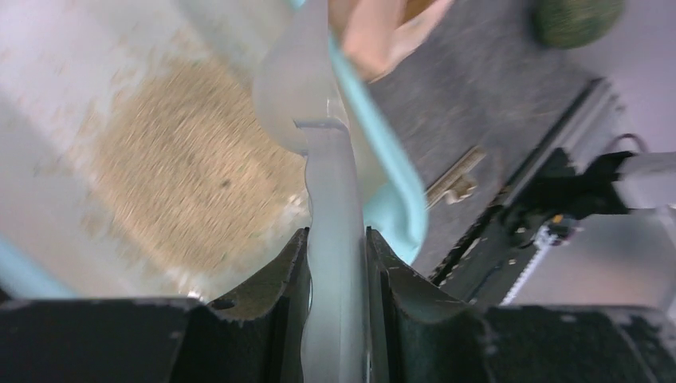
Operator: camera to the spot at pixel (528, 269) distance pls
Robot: 58.9cm
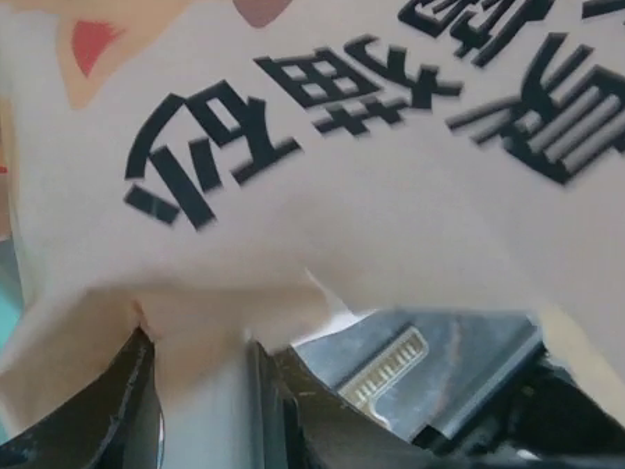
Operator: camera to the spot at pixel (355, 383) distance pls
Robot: 38.9cm
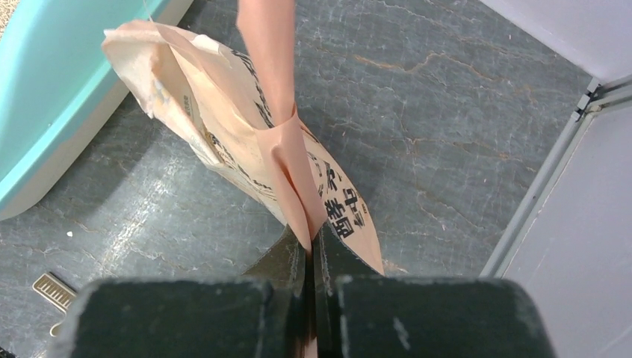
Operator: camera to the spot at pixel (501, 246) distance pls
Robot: 42.4cm
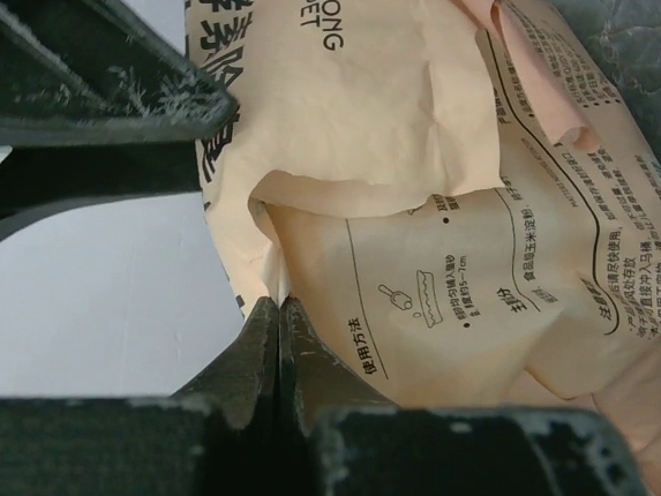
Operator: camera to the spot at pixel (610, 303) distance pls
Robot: 15.9cm
